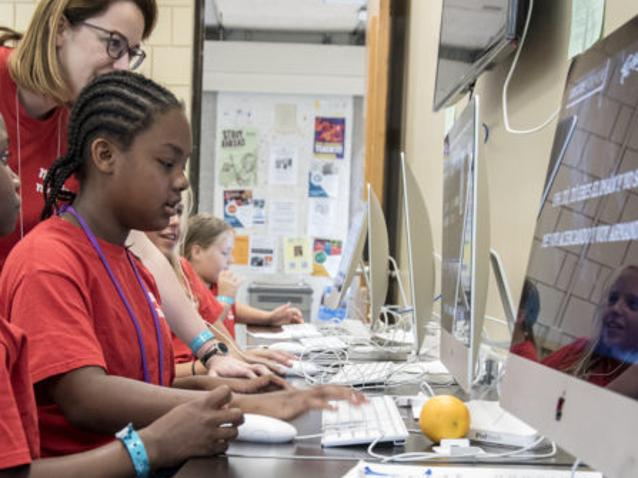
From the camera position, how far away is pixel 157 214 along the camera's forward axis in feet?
4.28

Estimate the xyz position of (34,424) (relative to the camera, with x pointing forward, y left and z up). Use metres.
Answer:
(0.94, 0.35, -0.23)

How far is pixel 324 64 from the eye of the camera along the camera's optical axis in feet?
20.2

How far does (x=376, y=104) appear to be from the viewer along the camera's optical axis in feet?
12.0

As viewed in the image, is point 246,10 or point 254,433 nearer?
point 254,433

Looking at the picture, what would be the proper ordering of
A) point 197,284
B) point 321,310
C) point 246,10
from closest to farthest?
point 197,284
point 321,310
point 246,10

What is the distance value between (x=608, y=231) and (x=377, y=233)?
5.28 feet

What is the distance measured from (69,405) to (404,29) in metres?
3.07

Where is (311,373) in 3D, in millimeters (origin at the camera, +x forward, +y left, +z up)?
(1671, 16, -291)

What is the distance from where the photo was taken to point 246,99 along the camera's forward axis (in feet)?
20.2

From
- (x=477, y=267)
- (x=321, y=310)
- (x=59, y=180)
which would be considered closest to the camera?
(x=477, y=267)

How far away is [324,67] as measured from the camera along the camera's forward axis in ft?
20.2

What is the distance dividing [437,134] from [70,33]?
5.25ft

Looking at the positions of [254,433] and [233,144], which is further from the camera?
[233,144]

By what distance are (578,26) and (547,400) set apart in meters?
0.89

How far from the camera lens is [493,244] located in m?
1.96

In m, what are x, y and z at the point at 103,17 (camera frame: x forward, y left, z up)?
(1.67, 0.48, 0.49)

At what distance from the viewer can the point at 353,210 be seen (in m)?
6.15

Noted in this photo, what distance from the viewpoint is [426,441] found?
1094mm

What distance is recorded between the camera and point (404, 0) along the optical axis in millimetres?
3753

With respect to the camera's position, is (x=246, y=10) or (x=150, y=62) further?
(x=246, y=10)

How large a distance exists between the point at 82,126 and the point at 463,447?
838mm

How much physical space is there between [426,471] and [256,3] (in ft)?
17.2
